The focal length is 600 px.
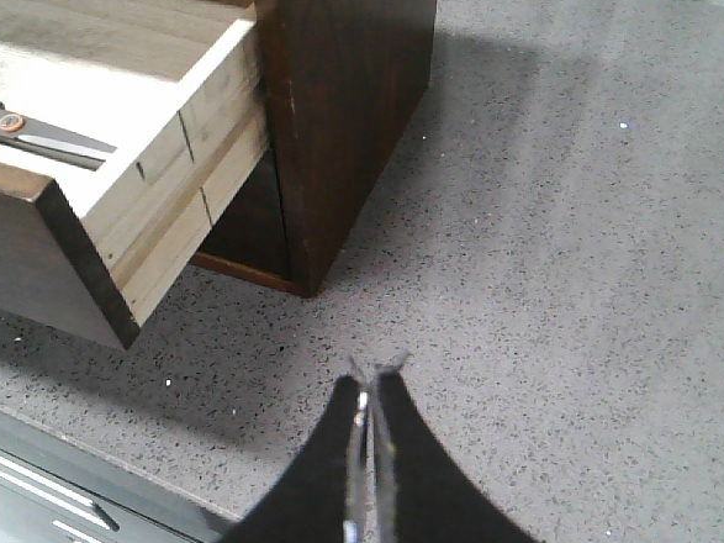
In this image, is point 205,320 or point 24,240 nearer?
point 24,240

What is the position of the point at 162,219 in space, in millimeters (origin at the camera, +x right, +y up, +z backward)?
(-73, 19, -221)

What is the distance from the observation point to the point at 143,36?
34.0 cm

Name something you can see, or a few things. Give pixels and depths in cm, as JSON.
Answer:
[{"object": "drawer", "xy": [117, 237], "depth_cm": 20.0}, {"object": "dark wooden cabinet", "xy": [339, 109], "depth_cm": 31.8}, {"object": "scissors", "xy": [25, 130], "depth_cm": 28.1}]

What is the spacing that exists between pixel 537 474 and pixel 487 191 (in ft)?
0.672

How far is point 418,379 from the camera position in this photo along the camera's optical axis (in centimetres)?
33.5

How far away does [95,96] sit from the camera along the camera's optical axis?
30.4cm

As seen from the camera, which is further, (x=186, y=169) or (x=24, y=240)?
(x=186, y=169)

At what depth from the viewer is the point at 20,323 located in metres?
0.362

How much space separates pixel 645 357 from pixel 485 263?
0.107m

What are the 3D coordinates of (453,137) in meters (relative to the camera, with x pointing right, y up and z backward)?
(0.072, 0.105, -0.472)

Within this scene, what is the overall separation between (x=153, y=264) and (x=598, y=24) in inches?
20.83

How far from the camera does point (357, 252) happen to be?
39.4 centimetres

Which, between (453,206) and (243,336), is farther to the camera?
(453,206)

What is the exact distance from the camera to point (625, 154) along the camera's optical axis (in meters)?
0.459

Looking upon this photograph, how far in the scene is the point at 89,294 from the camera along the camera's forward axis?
192 mm

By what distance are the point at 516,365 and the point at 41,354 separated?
0.268 m

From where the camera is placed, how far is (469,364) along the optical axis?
341 mm
